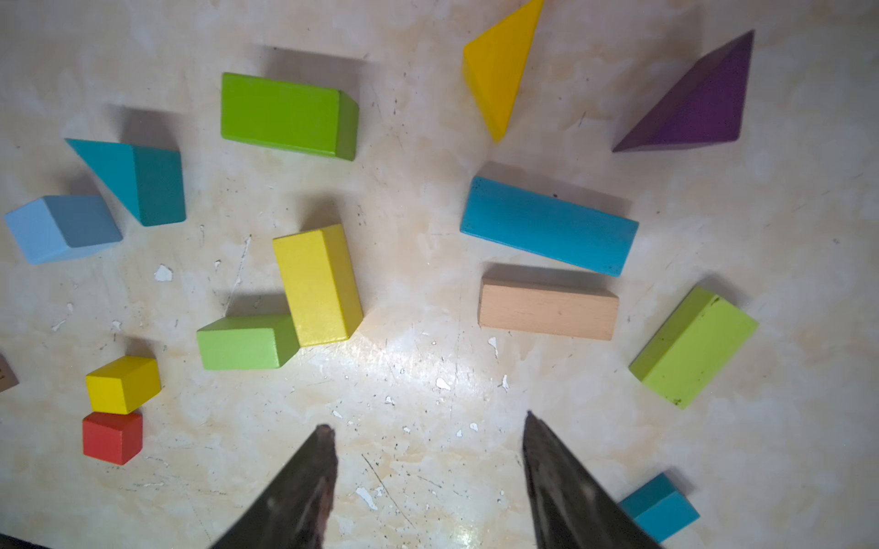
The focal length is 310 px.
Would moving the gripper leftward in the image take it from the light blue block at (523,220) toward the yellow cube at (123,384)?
yes

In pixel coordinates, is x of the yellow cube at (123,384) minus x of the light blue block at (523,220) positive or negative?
negative

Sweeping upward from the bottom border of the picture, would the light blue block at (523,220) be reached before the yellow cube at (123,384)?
no

